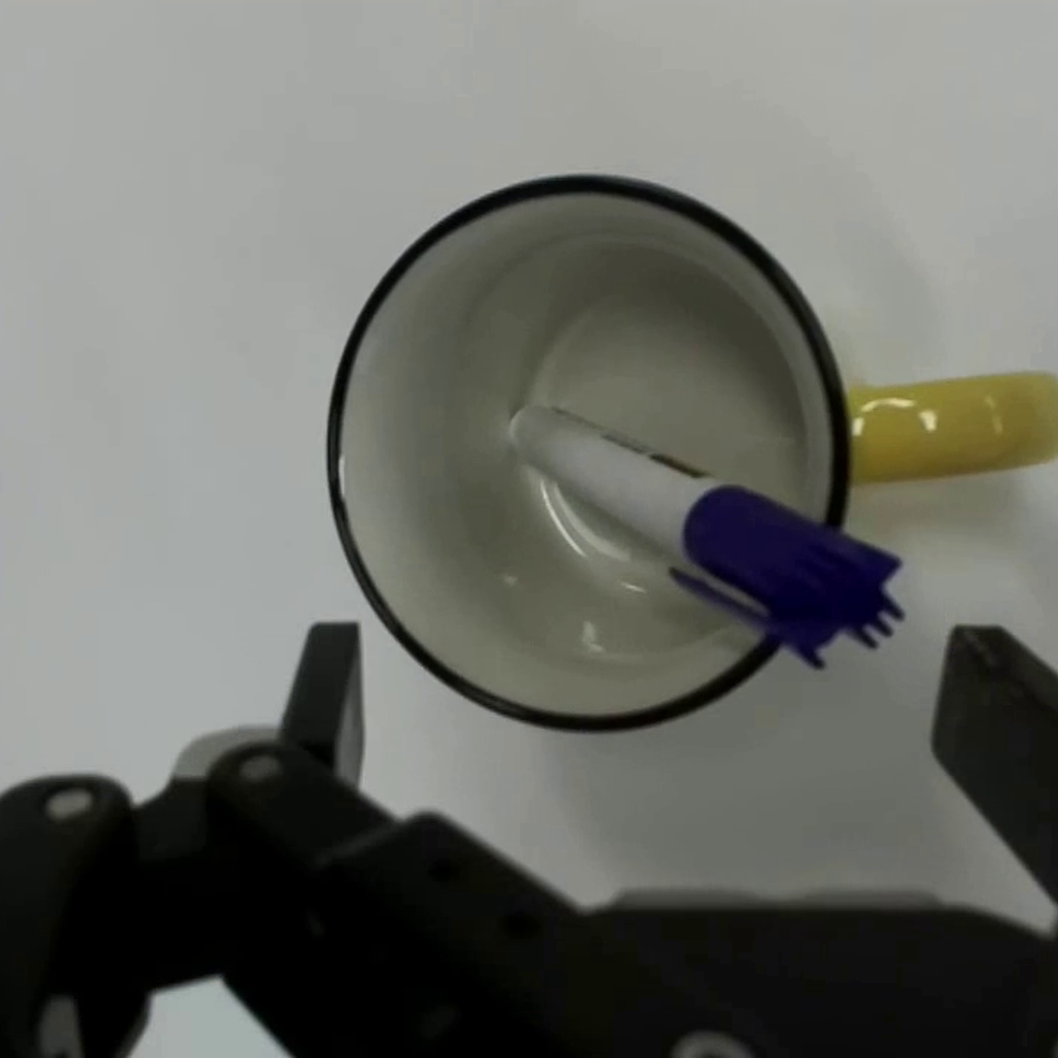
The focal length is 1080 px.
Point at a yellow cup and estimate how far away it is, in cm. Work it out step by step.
Position in the image: (974, 423)
Edge pixels: (955, 379), (963, 473)
Span in pixels = sqrt((963 - 955)**2 + (473 - 379)**2) = 94 px
Physical span ~ 1.6 cm
Distance = focal length * physical span / span in pixels = 1080 * 1.6 / 94 = 18.4 cm
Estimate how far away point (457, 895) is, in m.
0.088
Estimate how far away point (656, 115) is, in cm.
26.0
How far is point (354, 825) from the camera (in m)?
0.103
